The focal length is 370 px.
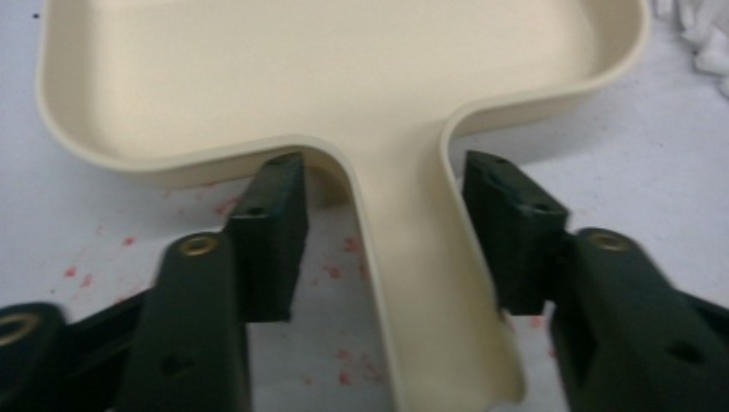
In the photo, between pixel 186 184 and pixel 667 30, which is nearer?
pixel 186 184

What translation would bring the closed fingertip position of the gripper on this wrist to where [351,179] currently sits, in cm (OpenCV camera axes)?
(-0.8, -0.2, -1.5)

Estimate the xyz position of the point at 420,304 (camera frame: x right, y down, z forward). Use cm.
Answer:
(1.3, 2.4, 9.0)

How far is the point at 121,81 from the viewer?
0.117 meters

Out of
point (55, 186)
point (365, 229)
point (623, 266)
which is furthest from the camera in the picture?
point (55, 186)

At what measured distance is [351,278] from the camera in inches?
4.02

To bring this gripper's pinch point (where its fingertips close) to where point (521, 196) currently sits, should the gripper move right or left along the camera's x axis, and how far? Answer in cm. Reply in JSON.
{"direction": "right", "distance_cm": 2.7}

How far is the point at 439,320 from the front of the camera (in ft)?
0.293

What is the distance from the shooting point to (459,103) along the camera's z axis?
4.63 inches

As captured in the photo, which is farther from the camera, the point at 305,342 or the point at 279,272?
the point at 305,342

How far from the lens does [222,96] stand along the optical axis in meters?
0.121

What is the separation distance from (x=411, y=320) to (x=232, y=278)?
45 mm

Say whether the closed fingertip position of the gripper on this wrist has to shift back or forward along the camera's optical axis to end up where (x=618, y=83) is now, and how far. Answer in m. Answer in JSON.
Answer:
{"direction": "forward", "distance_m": 0.018}

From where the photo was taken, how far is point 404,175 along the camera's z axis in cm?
10.2

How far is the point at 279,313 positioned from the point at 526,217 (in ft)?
0.175

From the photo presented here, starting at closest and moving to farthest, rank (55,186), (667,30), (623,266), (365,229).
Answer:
(623,266) → (365,229) → (55,186) → (667,30)

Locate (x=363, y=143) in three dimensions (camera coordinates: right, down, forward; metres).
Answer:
(0.000, -0.018, 0.105)

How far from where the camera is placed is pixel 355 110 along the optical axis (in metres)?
0.118

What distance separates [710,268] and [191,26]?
179 mm

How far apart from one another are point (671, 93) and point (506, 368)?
110mm

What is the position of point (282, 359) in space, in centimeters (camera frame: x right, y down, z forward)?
(-2.1, 3.9, 9.5)

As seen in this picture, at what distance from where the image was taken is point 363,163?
0.103 metres

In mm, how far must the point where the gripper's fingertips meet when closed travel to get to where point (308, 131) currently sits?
30

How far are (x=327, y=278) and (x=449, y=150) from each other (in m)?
0.050

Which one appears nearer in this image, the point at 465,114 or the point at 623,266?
the point at 623,266

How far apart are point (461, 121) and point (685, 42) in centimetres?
10.2

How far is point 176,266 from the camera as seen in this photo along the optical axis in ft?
0.216
